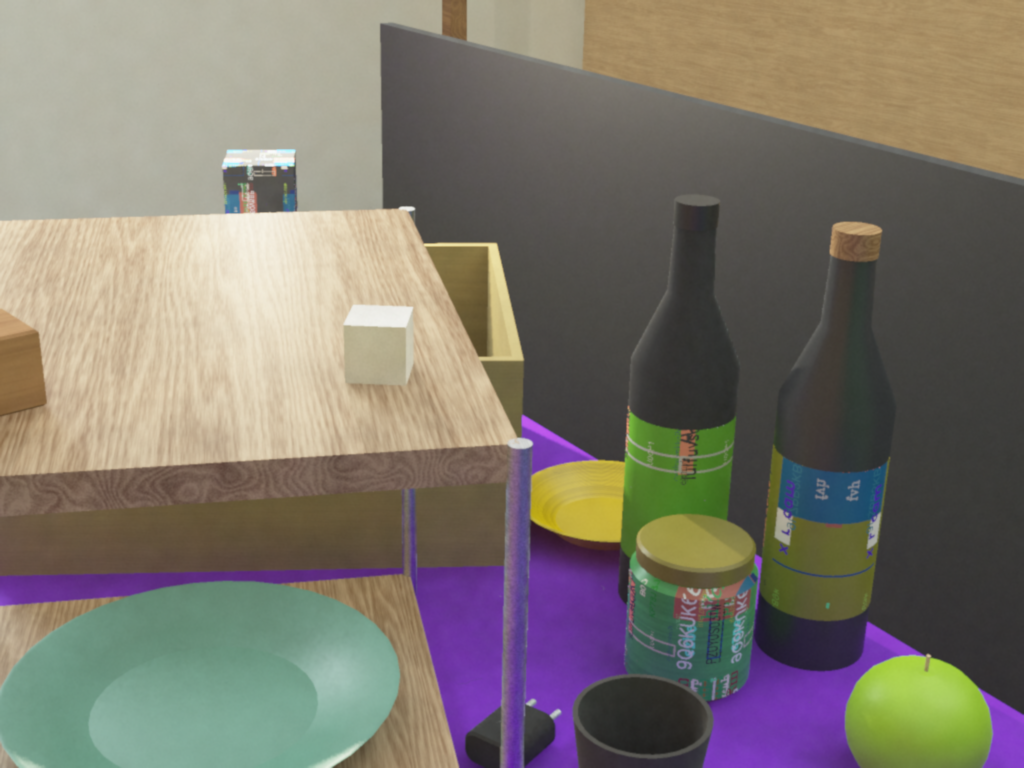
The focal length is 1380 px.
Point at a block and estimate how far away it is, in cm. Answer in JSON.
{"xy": [378, 345], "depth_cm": 62.2}
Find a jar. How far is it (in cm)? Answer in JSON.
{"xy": [692, 603], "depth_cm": 86.9}
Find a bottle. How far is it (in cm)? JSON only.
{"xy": [681, 391], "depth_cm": 93.3}
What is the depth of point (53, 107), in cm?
404.8
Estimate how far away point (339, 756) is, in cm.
78.1
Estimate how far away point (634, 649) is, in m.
0.910
